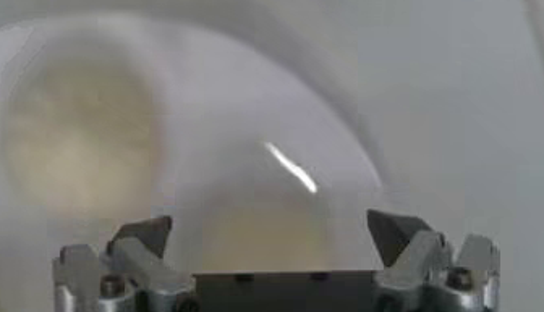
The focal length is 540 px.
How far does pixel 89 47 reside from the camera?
0.289 m

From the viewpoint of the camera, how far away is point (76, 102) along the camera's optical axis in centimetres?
29.0

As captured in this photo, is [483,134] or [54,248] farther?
[483,134]

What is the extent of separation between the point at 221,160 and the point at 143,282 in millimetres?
153

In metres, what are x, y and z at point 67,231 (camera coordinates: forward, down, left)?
(0.282, 0.039, 0.107)

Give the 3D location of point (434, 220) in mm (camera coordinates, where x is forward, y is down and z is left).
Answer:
(339, 39, -100)

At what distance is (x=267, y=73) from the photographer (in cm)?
31.2

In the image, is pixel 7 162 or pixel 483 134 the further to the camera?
pixel 483 134

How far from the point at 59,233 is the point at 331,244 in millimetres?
149

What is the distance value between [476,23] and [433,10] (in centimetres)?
3.4

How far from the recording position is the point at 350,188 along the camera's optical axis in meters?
0.319

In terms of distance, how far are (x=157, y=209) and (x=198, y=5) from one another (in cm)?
12.9

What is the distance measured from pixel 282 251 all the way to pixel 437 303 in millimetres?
156

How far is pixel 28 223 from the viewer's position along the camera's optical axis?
0.277m

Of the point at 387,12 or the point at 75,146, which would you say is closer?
the point at 75,146

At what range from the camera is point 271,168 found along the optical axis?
31.4 centimetres

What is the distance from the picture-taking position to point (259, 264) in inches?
11.93

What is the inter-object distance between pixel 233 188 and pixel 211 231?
0.027 m

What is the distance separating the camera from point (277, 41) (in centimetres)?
33.8

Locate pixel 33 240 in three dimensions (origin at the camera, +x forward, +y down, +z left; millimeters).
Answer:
(276, 43, 123)

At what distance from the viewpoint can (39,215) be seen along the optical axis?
10.99 inches
